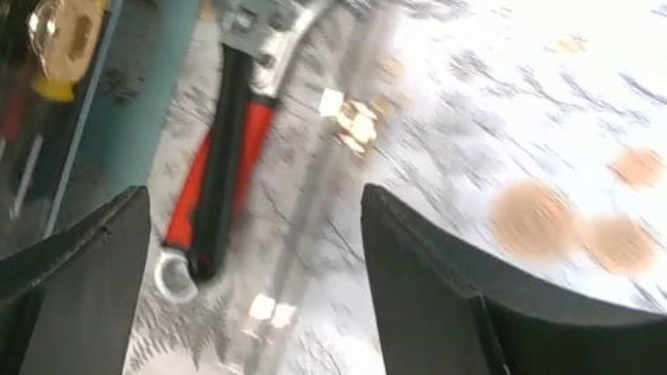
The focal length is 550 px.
1. What forward distance along the gripper's pointing direction separates the fingertips from the red-handled adjustable wrench at column 264, row 29?
[1] 3.8 inches
[2] 6.1 inches
2
